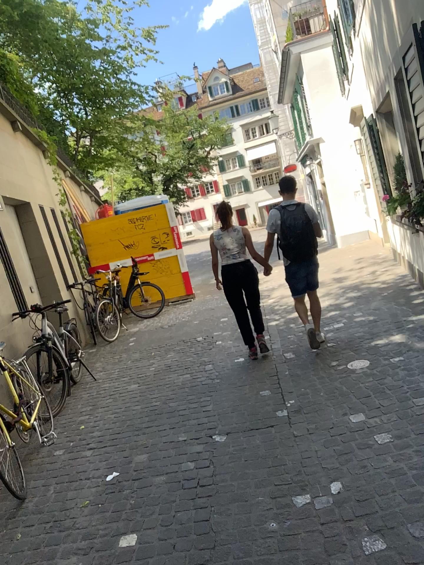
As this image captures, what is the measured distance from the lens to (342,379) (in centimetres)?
386

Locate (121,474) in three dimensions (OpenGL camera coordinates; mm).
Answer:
(-593, -1259, -3080)

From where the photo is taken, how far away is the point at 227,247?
4.84m

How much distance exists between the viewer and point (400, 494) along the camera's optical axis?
7.44 ft

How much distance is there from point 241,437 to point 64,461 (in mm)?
1323

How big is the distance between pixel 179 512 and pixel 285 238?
108 inches

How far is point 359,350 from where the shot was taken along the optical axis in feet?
14.3

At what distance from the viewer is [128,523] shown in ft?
8.27

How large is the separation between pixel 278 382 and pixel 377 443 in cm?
149

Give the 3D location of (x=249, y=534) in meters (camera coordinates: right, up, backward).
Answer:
(0.17, -1.20, -2.25)

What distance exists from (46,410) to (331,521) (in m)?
3.14

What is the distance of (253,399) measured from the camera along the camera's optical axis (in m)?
3.92

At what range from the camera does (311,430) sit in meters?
3.15

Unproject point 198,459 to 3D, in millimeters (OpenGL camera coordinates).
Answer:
(-91, -1158, -3080)

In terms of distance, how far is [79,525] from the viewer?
8.53ft

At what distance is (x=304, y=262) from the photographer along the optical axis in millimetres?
4688
